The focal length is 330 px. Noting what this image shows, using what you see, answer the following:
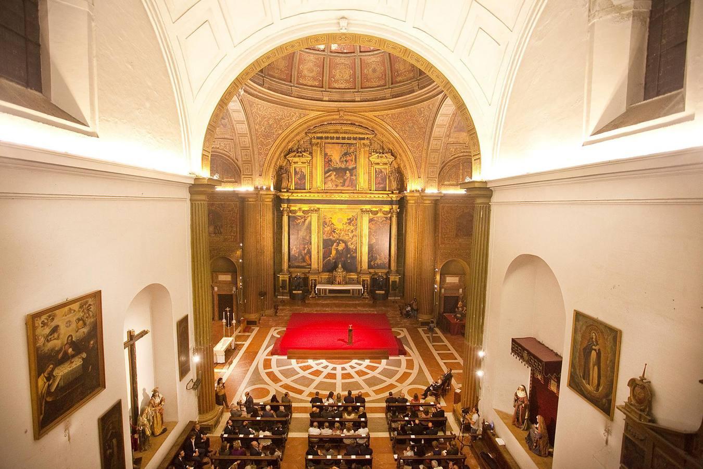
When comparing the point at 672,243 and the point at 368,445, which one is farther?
the point at 368,445

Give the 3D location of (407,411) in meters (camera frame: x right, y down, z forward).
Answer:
(1.69, 5.35, 10.03)

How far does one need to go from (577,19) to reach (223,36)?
741 cm

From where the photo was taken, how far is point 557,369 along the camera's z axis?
6.83m

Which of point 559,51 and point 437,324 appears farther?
point 437,324

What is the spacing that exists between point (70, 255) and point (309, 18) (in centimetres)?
734

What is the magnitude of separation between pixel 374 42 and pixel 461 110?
2973mm

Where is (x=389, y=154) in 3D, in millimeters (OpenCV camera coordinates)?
(2358, -4924, 20422)

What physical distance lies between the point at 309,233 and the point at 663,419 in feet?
59.0

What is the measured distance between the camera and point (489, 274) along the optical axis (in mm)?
8781

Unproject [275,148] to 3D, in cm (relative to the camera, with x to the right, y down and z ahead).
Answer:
(-412, -468, 1802)

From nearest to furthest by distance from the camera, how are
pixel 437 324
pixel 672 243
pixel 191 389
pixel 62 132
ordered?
1. pixel 672 243
2. pixel 62 132
3. pixel 191 389
4. pixel 437 324

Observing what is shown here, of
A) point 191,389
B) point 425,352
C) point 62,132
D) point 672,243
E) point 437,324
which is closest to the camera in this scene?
point 672,243

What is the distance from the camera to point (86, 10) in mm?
5293

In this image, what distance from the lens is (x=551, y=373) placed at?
22.4 feet

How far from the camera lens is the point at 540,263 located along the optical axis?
316 inches

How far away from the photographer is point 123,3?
6.02 meters

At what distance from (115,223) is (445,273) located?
1653 centimetres

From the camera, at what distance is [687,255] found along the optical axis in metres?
3.93

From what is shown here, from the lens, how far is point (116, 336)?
5.93 m

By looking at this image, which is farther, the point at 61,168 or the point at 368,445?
the point at 368,445

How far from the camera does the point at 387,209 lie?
20609 mm

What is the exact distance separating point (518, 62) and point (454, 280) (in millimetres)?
13611
